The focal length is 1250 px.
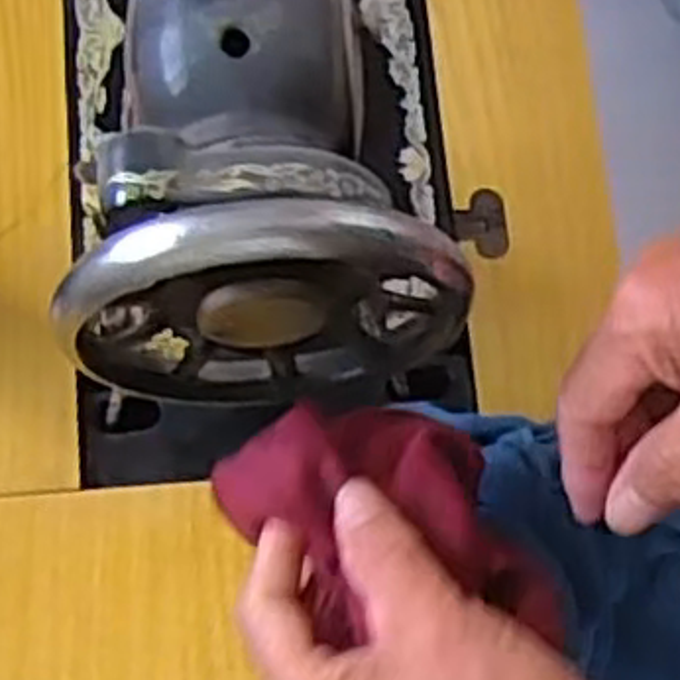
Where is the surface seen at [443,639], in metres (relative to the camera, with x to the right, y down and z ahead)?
(0.030, 0.087, 0.356)

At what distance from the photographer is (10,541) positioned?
20.94 inches

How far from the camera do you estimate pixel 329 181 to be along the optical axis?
40.1cm

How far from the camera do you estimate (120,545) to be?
21.03 inches

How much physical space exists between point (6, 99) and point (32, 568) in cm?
23.6

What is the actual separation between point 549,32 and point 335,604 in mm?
362

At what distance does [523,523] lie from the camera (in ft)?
1.61

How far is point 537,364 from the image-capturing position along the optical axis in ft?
1.90

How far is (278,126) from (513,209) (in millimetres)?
207

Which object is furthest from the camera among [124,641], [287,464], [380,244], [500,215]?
[500,215]

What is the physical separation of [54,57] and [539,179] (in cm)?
24.6

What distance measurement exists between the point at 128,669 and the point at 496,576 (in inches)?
7.41

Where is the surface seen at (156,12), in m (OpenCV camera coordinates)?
(-0.062, -0.109, 0.435)

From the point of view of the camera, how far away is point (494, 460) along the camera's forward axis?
501 millimetres

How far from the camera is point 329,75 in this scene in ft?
1.45

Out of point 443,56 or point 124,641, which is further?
point 443,56

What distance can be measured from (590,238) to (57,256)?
0.809ft

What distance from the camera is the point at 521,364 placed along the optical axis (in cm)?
58.2

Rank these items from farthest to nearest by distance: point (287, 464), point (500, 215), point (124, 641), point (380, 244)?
point (500, 215) > point (124, 641) > point (287, 464) > point (380, 244)

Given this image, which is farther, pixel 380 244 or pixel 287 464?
pixel 287 464

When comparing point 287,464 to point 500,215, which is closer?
point 287,464

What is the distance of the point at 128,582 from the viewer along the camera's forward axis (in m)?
0.53

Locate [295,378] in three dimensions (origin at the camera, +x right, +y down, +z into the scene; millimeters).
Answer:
(-17, 15, 480)
